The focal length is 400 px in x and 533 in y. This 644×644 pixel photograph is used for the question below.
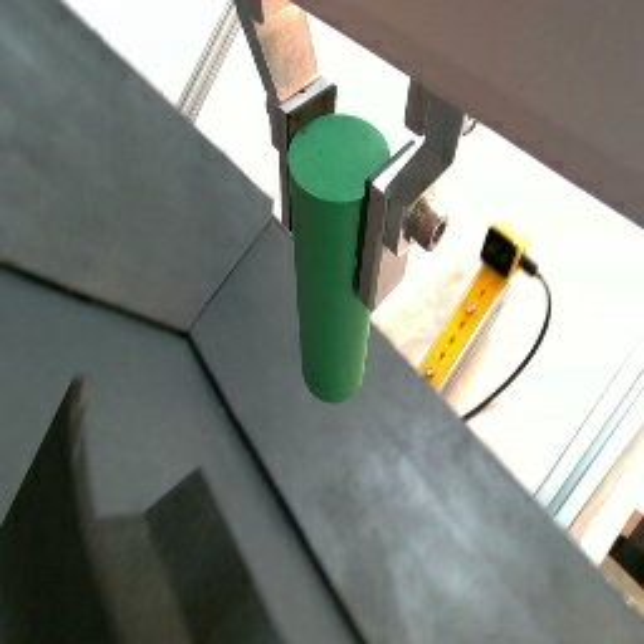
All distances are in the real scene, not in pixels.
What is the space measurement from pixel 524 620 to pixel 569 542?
8.1cm

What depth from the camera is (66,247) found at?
362 mm

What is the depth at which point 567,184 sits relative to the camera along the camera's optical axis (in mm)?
506

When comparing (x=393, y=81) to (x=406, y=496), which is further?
(x=393, y=81)

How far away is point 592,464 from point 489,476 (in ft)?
0.379

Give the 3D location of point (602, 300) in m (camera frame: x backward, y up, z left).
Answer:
(-0.466, 0.022, -0.345)

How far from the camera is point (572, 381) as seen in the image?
466 millimetres

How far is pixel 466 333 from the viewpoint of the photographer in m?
0.500

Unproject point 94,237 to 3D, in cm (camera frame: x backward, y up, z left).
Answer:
(-38.5, 6.4, 21.6)

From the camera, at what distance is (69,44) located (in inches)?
14.82

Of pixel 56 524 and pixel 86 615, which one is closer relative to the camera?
pixel 86 615

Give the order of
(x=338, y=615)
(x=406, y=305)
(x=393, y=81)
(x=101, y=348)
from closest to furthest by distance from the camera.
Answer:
1. (x=338, y=615)
2. (x=101, y=348)
3. (x=406, y=305)
4. (x=393, y=81)

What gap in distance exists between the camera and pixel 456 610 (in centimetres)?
32.0

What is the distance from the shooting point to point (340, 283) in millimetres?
134

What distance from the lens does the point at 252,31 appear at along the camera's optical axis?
0.372 ft

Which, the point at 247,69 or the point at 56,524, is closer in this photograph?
the point at 56,524

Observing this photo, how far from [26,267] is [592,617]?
1.725 ft

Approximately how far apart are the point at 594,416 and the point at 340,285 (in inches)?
16.35

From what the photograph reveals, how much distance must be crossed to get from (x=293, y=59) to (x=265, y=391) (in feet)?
1.100

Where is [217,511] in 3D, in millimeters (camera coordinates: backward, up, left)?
(-244, -88, 60)

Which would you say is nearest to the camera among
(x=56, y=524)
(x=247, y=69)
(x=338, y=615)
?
(x=56, y=524)

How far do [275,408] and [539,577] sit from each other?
0.270m

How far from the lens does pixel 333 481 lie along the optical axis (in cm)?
37.8
